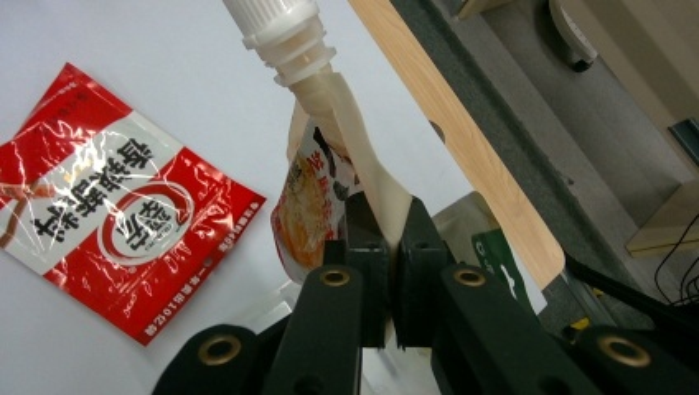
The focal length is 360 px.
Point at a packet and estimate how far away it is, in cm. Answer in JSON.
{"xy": [124, 216], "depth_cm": 31.3}
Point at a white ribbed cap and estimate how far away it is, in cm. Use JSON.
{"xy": [266, 18], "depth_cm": 7.9}
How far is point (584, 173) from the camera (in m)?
1.415
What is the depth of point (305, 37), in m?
0.083
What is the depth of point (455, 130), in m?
0.500
